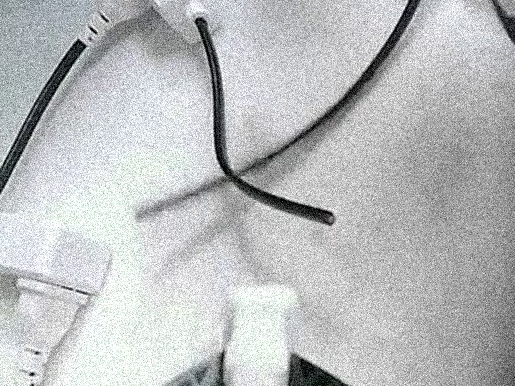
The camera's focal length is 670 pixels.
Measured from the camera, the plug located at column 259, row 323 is 12.8 centimetres away.
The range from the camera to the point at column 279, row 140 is 22.2 centimetres.
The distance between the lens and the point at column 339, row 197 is 20.6 centimetres.
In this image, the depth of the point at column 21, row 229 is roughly 22.6 centimetres.
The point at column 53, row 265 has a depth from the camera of 22.0 centimetres.
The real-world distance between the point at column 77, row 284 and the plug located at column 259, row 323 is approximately 11.5 centimetres.
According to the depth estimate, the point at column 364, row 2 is 22.8 centimetres from the camera.
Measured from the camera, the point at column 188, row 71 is 25.2 centimetres away.
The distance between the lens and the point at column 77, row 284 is 22.6 centimetres.
